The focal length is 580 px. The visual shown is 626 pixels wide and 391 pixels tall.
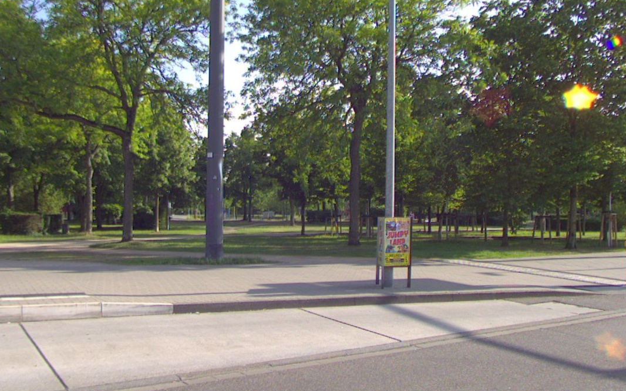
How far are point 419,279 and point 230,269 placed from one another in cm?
425

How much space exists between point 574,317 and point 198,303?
5.71 metres

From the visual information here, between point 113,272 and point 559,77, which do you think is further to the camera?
point 559,77

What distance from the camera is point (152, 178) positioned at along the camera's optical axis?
47.3 m

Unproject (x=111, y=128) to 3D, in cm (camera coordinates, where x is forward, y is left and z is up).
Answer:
(2203, 782, 249)

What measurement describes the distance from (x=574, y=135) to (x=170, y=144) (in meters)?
25.7

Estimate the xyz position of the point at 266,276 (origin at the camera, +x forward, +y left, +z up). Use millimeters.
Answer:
(11809, 963, -1589)

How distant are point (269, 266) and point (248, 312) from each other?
5.96 m

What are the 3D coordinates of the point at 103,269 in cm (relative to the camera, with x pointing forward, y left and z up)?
(1243, 464, -157)

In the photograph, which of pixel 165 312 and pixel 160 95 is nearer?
pixel 165 312

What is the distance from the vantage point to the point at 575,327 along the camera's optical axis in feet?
27.3

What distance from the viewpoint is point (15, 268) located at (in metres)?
12.0

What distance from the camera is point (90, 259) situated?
15294mm

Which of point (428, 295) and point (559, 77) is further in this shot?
point (559, 77)

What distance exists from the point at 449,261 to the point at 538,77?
9875 millimetres

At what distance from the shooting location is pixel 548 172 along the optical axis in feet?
74.9

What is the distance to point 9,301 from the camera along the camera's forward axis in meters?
7.30

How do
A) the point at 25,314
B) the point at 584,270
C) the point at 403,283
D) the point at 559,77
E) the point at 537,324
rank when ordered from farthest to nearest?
1. the point at 559,77
2. the point at 584,270
3. the point at 403,283
4. the point at 537,324
5. the point at 25,314

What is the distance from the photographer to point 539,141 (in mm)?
25131

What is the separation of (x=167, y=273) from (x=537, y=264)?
1024cm

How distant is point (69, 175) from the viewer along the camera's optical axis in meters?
35.4

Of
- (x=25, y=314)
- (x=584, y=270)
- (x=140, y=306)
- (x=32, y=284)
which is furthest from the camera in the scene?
(x=584, y=270)

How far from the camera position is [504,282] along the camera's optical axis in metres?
12.1
